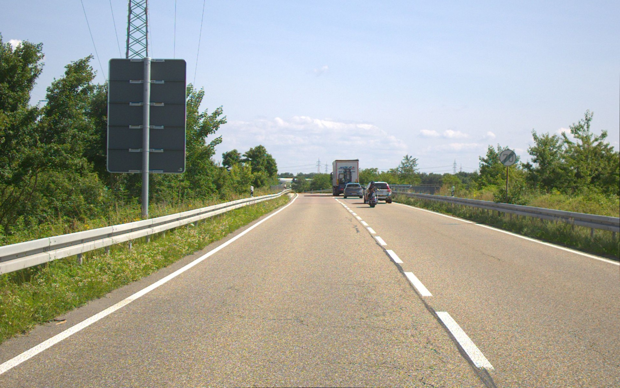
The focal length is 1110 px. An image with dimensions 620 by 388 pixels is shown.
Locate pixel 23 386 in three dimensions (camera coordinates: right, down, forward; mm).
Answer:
(-2068, 1417, 8044)

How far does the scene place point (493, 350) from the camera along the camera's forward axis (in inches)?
394

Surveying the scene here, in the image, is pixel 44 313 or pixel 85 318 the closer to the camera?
pixel 44 313

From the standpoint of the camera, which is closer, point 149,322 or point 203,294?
point 149,322

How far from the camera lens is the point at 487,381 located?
8440mm

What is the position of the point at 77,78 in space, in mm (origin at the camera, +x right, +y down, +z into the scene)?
(-8268, -3962, 39618)

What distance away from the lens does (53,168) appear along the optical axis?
1514 inches

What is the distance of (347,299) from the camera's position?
1435 cm

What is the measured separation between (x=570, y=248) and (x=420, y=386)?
17612mm

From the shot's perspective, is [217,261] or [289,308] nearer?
[289,308]

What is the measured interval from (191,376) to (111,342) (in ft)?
6.68

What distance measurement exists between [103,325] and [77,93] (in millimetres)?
29268

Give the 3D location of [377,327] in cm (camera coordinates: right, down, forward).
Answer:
(73, 143, 1157)

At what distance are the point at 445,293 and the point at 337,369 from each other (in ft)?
21.2

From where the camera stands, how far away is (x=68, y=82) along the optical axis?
41636mm

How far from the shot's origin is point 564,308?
13.4 metres

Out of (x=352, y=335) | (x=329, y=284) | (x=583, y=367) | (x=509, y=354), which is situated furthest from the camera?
(x=329, y=284)

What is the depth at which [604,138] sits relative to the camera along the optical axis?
56.0 meters

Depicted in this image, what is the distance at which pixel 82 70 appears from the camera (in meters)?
40.3

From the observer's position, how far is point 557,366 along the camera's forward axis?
30.0 ft

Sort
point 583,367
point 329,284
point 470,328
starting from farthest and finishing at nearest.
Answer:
point 329,284, point 470,328, point 583,367

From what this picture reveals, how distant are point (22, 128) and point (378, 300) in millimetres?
26157

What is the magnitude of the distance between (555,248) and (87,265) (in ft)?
44.9
